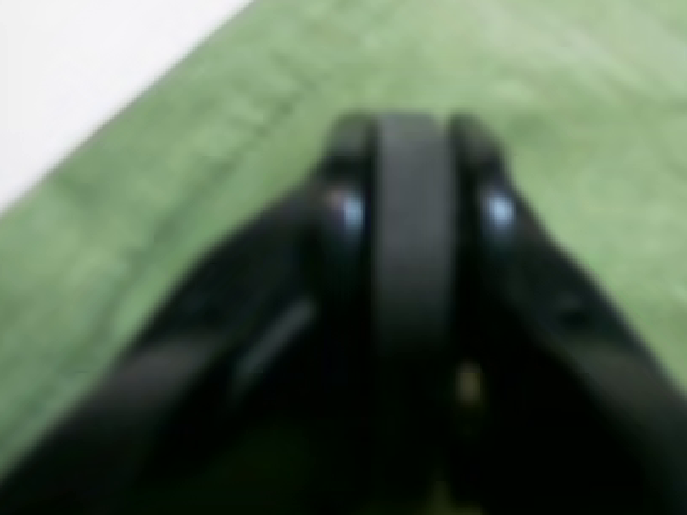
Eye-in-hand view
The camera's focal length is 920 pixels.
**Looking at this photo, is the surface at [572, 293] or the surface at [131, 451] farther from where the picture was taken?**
The surface at [572, 293]

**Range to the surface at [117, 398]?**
Around 7.6 centimeters

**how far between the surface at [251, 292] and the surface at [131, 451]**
Around 2.4 centimeters

